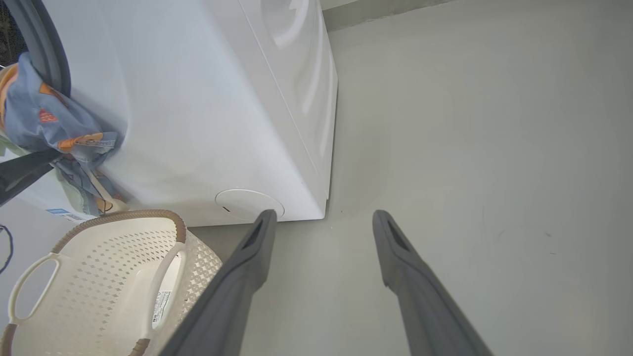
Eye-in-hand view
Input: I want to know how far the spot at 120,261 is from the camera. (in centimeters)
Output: 44.9 centimetres
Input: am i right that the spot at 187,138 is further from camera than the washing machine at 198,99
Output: Yes
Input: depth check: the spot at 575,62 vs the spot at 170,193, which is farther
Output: The spot at 575,62
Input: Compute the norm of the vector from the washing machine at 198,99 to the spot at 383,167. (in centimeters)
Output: 33.4 centimetres
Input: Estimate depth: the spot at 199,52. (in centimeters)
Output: 17.5 centimetres
